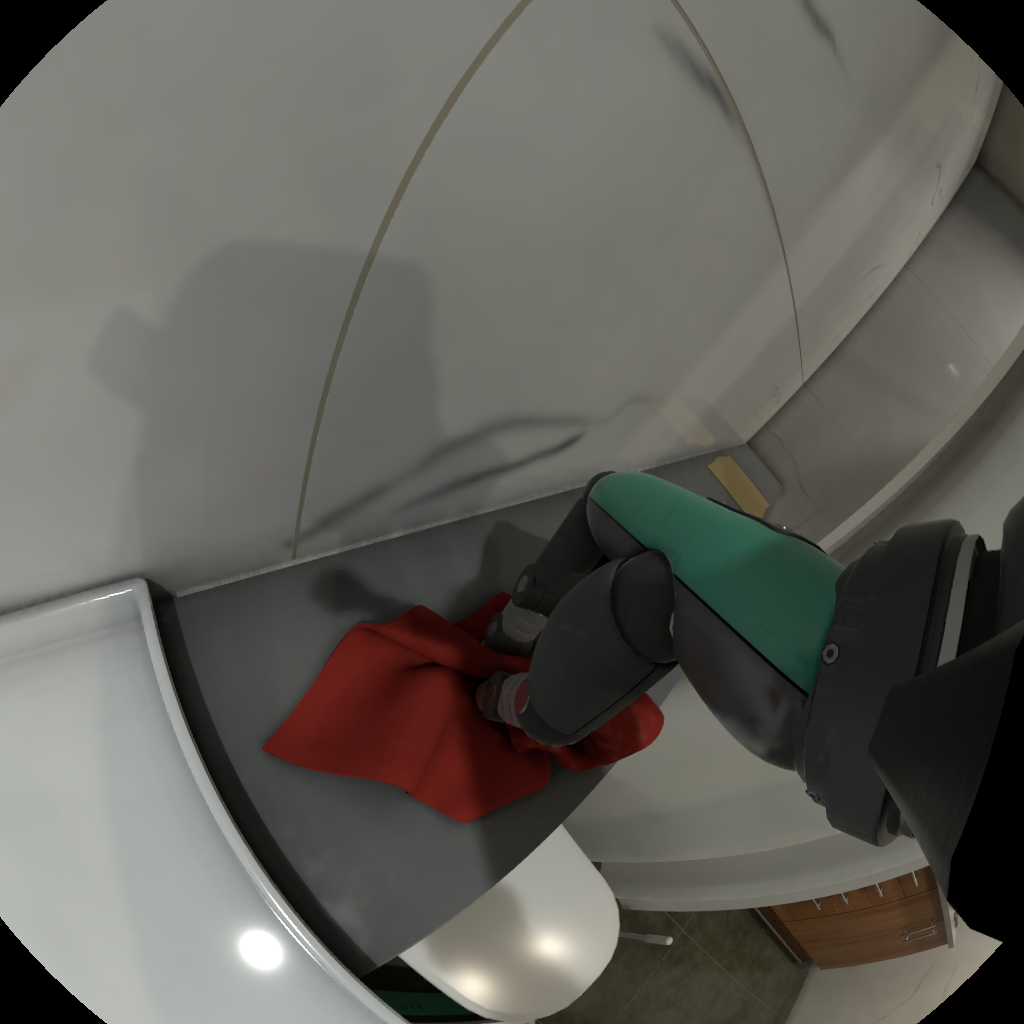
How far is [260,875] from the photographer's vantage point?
0.244ft

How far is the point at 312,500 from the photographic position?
163mm

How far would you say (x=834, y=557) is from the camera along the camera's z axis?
0.405 metres

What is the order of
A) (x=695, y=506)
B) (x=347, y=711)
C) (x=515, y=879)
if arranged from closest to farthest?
1. (x=695, y=506)
2. (x=347, y=711)
3. (x=515, y=879)

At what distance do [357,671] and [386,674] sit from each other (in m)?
0.015

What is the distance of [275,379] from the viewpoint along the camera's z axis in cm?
10.3

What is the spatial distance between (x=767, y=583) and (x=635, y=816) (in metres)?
0.934

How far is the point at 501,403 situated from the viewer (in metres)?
0.192

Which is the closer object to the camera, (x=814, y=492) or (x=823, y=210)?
(x=823, y=210)

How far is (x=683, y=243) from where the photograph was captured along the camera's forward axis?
154 mm

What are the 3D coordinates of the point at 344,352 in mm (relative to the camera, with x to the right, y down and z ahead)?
(-54, -52, 112)

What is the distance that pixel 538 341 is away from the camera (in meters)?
0.166

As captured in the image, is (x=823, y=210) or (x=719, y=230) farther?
(x=823, y=210)

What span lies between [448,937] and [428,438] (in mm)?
705

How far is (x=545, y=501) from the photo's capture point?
13.51 inches

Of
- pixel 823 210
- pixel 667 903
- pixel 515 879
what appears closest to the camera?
pixel 823 210

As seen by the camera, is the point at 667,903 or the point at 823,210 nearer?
the point at 823,210

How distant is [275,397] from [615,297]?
15.5cm

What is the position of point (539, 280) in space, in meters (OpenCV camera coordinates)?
(0.011, -0.089, 0.134)

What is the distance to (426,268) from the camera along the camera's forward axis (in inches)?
4.07

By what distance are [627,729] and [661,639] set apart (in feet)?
0.399

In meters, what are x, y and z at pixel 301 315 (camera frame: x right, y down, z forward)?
(-0.060, -0.056, 0.091)

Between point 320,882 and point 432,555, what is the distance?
197 mm
